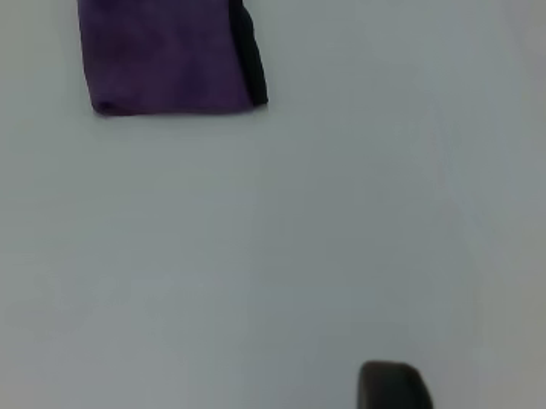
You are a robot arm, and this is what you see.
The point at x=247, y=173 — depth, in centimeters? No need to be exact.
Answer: 56 centimeters.
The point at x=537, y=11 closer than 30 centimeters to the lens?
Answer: no
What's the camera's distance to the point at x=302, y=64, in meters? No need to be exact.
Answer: It's roughly 0.60 meters from the lens.
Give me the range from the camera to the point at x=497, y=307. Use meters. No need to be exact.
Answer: Close to 0.52 meters.
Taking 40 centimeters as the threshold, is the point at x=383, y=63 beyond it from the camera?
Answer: yes
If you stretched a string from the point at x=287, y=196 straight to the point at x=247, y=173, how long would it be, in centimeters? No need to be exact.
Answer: Estimated: 3 centimeters.
